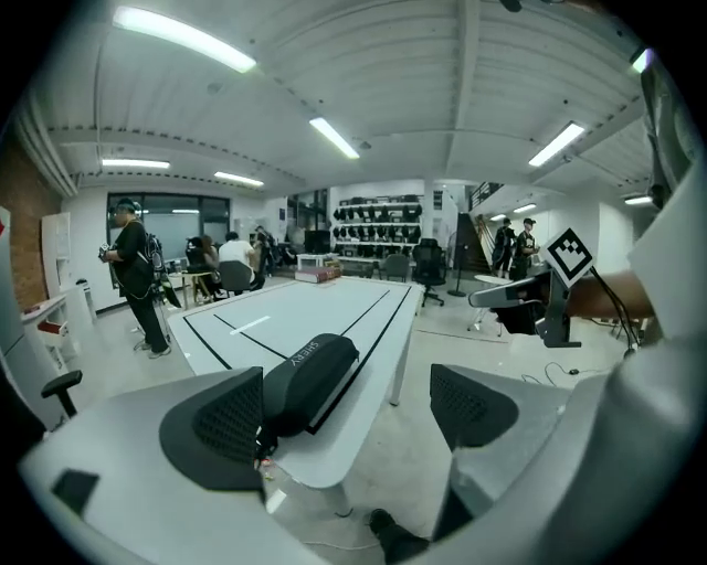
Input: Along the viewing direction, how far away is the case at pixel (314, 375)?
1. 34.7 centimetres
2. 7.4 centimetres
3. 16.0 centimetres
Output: 3
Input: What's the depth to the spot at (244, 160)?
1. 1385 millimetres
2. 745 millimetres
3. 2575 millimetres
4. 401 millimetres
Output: 3
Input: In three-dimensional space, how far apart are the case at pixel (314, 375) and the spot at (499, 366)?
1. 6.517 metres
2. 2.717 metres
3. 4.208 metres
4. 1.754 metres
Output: 4
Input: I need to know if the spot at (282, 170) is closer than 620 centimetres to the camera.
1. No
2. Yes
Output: 2
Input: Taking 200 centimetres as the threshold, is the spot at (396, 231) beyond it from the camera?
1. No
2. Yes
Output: 2
